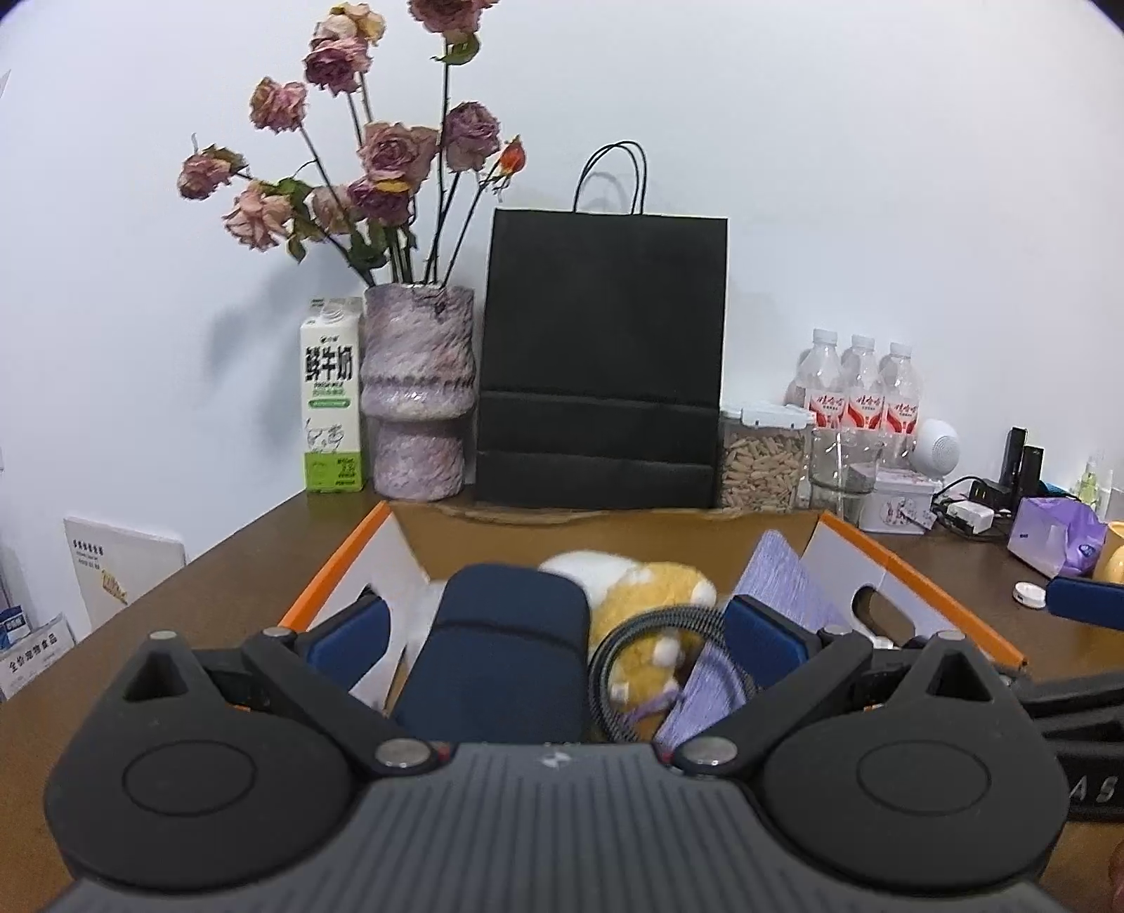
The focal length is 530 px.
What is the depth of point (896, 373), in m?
0.593
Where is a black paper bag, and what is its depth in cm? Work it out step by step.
Pixel: (601, 359)
Endpoints: (481, 357), (721, 366)
Size in pixels = sqrt((721 - 481)**2 + (366 - 357)**2) = 240 px
Actual size ~ 25.3 cm
Distance from the camera = focal length * actual size / size in pixels = 530 * 25.3 / 240 = 55.9 cm
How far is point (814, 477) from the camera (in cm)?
54.6
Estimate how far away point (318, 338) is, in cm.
55.7
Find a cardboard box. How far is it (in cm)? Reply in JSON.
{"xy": [914, 573], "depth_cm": 25.9}
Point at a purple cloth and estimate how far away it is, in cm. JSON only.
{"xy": [787, 587], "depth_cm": 26.6}
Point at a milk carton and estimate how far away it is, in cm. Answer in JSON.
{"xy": [332, 404], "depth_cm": 57.8}
